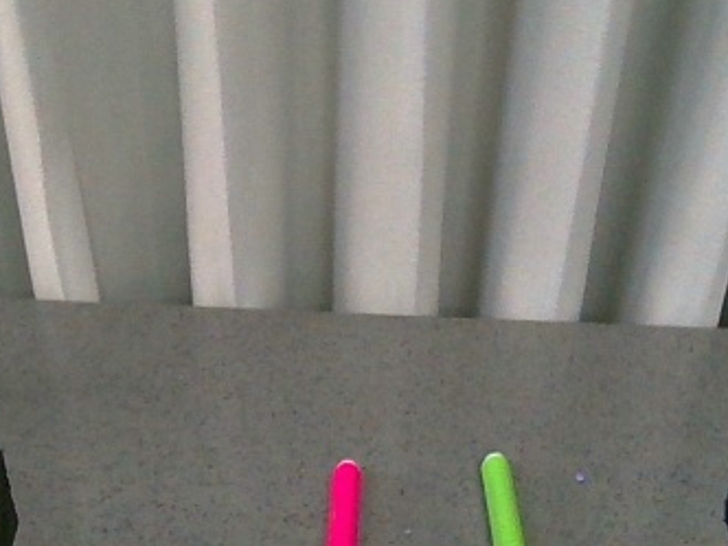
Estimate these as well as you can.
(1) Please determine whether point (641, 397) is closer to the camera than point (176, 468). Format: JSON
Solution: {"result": false}
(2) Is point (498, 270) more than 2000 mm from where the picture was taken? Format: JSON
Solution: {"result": false}
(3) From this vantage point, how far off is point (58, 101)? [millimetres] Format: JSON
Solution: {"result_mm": 570}
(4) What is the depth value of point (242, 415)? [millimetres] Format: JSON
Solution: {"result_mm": 536}
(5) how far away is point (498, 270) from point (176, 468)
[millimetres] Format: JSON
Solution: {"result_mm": 285}
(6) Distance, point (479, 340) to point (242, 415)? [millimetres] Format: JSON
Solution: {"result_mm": 184}
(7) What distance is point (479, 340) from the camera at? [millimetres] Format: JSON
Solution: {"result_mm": 626}
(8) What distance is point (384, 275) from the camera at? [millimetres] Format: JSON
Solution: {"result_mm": 641}
